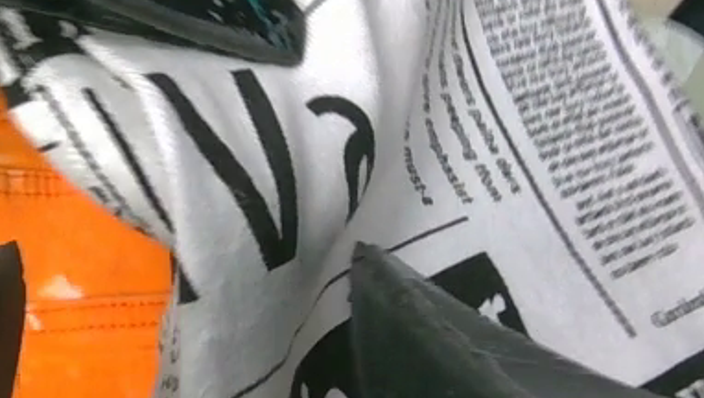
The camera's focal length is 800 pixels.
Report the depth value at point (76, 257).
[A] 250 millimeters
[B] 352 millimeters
[A] 250 millimeters
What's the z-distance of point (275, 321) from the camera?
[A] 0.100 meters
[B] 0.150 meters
[B] 0.150 meters
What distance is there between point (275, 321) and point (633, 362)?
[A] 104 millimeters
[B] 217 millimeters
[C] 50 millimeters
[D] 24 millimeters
[A] 104 millimeters
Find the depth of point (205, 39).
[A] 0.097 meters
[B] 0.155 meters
[B] 0.155 meters
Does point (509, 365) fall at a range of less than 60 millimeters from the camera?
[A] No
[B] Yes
[A] No
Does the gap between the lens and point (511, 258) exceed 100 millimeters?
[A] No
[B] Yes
[B] Yes
